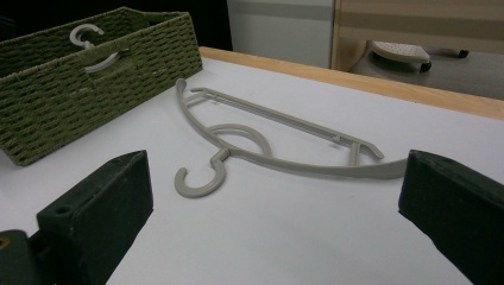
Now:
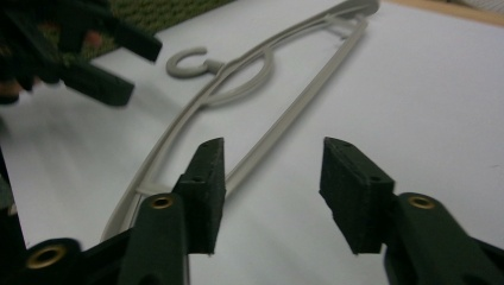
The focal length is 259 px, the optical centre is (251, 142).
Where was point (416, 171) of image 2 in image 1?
[303, 209]
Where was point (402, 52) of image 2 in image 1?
[301, 117]
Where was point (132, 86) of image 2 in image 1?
moved
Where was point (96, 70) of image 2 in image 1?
moved
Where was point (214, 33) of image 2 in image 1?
[161, 115]
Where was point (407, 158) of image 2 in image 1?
[298, 200]
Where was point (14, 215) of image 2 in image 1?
out of view
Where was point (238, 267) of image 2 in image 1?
out of view
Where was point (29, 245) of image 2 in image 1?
out of view
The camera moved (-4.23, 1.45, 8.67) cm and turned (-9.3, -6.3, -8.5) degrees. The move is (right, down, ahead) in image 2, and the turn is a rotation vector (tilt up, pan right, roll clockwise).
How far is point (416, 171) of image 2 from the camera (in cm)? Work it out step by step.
Match in image 1: (303, 209)
Lens distortion: small
Without the rotation = (303, 209) rotated by (9.3, 6.3, 8.5) degrees = (324, 176)
Parallax in x = 324 - 416 = -92 px
Pixels from centre = 324 - 251 = 73 px
Depth = (focal length * move right - pixels from centre * move ahead) / parallax = (259 * (-4.23) - 73 * 8.67) / (-92) = (-1095.57 - 632.91) / (-92) = -1728.48 / (-92) = 18.8 cm
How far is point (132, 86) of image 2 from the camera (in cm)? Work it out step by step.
Match in image 1: it moved, so can't triangulate
Depth by eye ~ 18.2 cm
